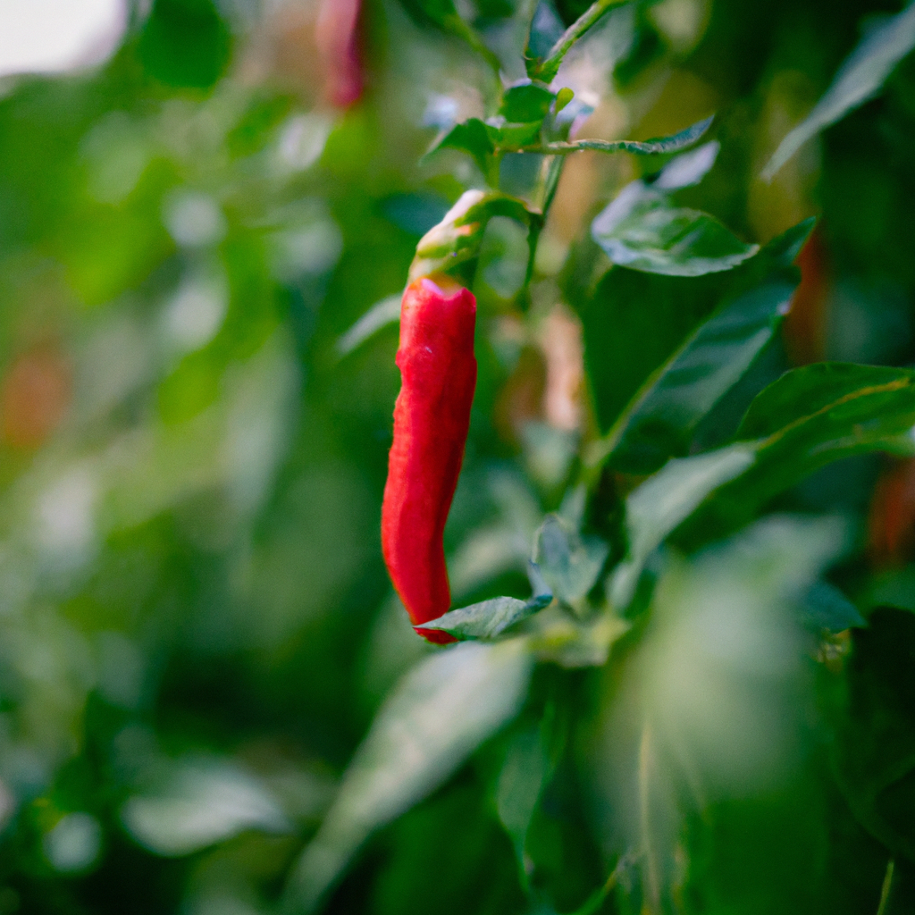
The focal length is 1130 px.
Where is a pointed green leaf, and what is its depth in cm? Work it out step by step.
Location: (694, 380)
Endpoints: (614, 465), (786, 281)
Apparent span = √((786 − 614)² + (465 − 281)²) = 252 px
True span ≈ 5.5 cm
Depth = focal length × true span / apparent span = 1130 × 5.5 / 252 = 24.7 cm
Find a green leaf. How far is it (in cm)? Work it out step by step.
Location: (659, 331)
Endpoints: (585, 452), (813, 222)
Apparent span = √((813 − 585)² + (452 − 222)²) = 324 px
True span ≈ 7.3 cm
Depth = focal length × true span / apparent span = 1130 × 7.3 / 324 = 25.5 cm
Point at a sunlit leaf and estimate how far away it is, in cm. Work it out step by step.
Location: (201, 810)
Endpoints: (122, 821), (274, 799)
Apparent span = √((274 − 122)² + (821 − 799)²) = 154 px
True span ≈ 4.9 cm
Depth = focal length × true span / apparent span = 1130 × 4.9 / 154 = 36.0 cm
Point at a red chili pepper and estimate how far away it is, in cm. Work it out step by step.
Location: (428, 443)
Endpoints: (417, 630), (440, 287)
Apparent span = √((440 − 417)² + (630 − 287)²) = 344 px
True span ≈ 6.8 cm
Depth = focal length × true span / apparent span = 1130 × 6.8 / 344 = 22.3 cm
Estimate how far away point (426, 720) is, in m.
0.300
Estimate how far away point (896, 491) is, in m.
0.356
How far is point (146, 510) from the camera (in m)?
0.479
